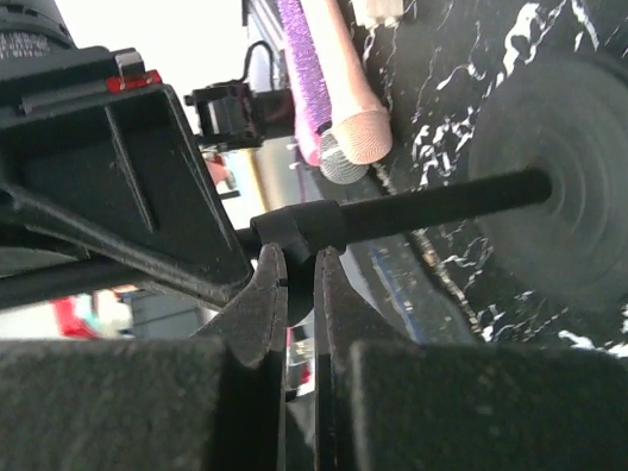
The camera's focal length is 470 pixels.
From the fingertips, the distance to the microphone located at (x=358, y=113) comes to 24.9cm.
